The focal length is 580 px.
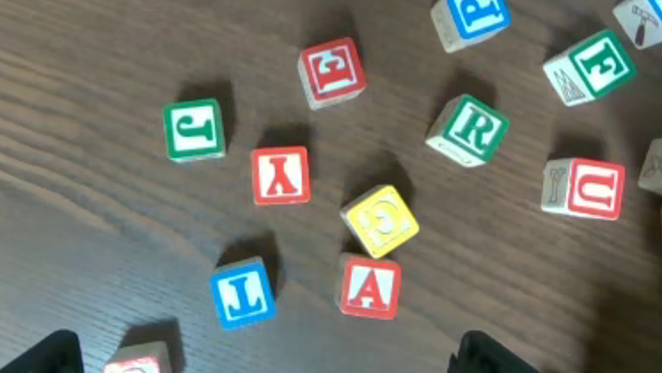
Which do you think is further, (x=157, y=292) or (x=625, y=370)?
(x=625, y=370)

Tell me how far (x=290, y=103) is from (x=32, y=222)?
0.168 m

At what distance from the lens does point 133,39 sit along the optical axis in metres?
0.331

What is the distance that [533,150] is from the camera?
1.183 ft

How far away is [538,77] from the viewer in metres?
0.361

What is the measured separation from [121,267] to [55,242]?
0.042 m

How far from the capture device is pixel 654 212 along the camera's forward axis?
0.370m

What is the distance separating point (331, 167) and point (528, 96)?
0.415 ft

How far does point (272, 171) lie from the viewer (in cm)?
31.1

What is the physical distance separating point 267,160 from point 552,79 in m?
0.180

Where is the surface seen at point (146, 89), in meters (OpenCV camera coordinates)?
(-0.110, -0.058, 0.332)

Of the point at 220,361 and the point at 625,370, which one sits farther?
the point at 625,370

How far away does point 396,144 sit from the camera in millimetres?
350

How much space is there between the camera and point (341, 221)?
346mm

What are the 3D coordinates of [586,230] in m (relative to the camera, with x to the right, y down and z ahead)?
(0.151, 0.025, 0.364)

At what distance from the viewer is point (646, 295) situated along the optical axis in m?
0.369

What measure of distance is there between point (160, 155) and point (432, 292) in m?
0.180

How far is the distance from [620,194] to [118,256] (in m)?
0.284

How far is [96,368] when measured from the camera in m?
0.328

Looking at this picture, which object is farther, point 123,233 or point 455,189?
point 455,189

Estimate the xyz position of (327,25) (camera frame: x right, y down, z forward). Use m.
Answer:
(-0.003, -0.097, 0.346)
